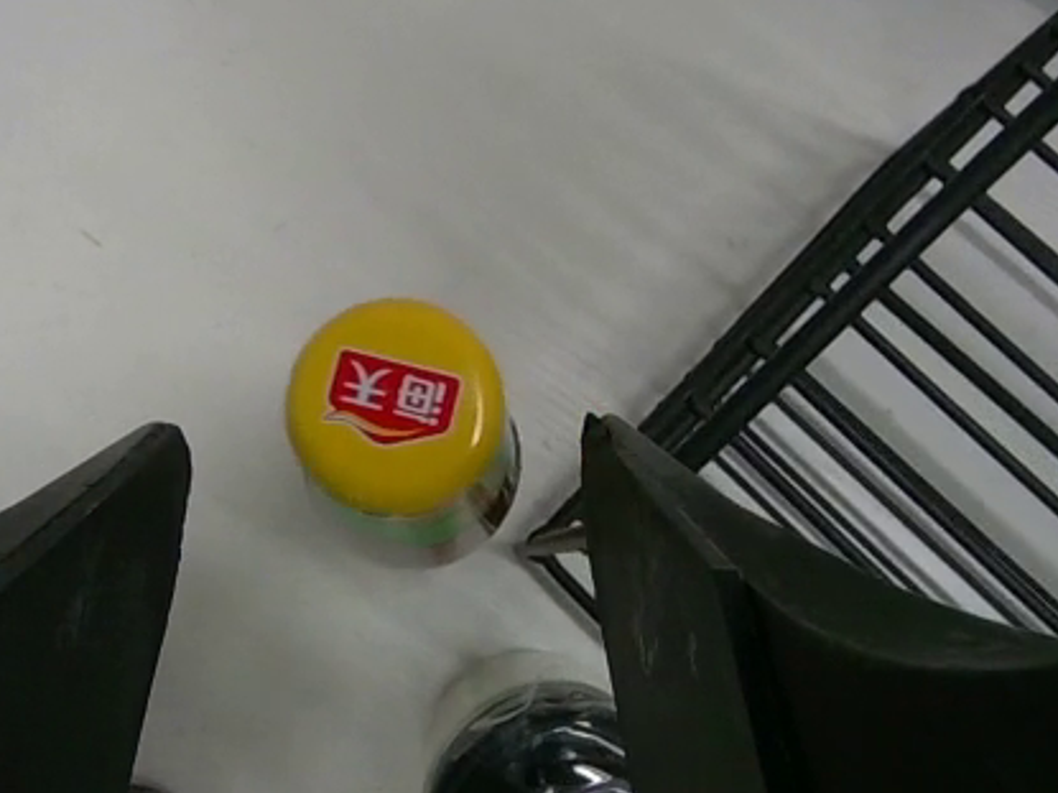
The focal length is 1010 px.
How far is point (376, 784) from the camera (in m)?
0.31
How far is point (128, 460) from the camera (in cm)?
12.5
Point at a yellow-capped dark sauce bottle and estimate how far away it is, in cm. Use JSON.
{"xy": [396, 393], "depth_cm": 14.9}
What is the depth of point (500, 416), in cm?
15.3
